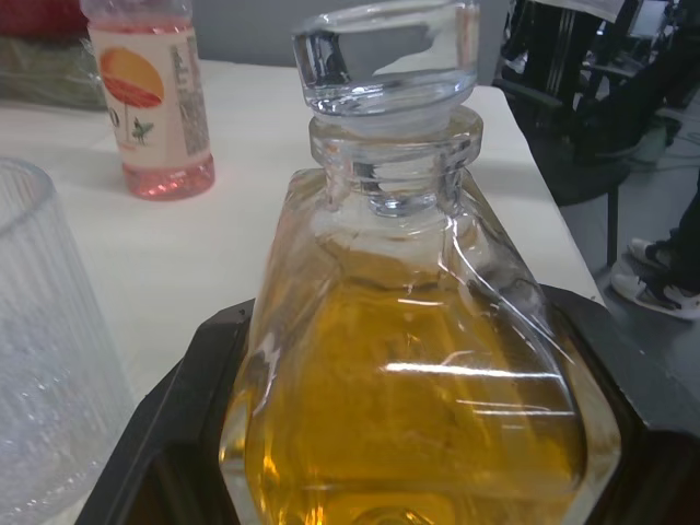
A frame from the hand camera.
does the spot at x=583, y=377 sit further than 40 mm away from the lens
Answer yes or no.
yes
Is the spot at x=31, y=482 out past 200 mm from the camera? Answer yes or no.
no
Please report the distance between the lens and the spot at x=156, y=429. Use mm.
approx. 58 mm
